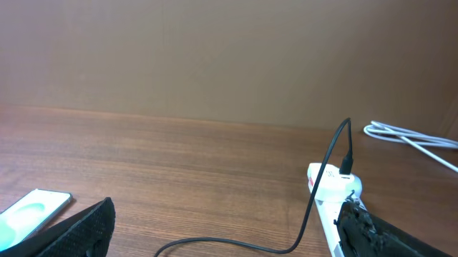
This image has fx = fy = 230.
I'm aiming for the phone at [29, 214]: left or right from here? Left
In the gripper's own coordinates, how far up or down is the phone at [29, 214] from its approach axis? Down 16.5 cm
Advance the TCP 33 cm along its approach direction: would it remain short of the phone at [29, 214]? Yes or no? No
